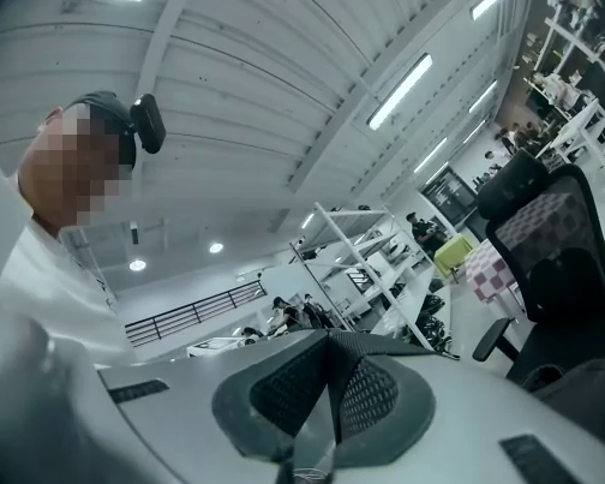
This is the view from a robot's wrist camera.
1. Find the real distance, not the image one, between pixel [342, 169] and pixel [483, 264]. Report lengths in centimeters.
~281 cm
2. Depth-wise, which is further back, pixel [469, 160] or pixel [205, 315]?
pixel [205, 315]
3. What depth would a depth sensor at the camera report for pixel [342, 169]? Report lengths in centimeters.
~316 cm
4. Order pixel [355, 186] and pixel [483, 264] by distance to the camera: which is closest?
pixel [483, 264]
5. Work out how far pixel [415, 209] is from the camera's viewpoint. Report lengths in centimeters.
~518 cm
6. Along the viewing direction, how far away is pixel [333, 199]? Report lengths in centimeters.
~395 cm
7. Estimate the true distance between pixel [333, 199] and pixel [415, 209]. Report lengths in centimeters.
~324 cm
